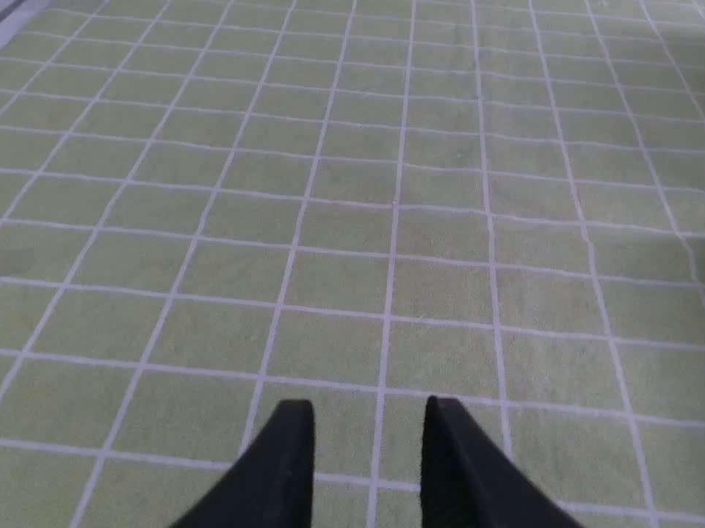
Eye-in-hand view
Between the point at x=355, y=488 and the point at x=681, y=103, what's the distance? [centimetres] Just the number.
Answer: 35.8
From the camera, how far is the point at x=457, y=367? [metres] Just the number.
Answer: 0.272
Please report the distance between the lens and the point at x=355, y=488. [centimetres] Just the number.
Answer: 22.9
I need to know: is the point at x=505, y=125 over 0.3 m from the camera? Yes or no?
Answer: Yes
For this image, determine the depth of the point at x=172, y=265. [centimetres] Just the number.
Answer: 30.8
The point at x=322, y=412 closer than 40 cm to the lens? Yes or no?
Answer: Yes
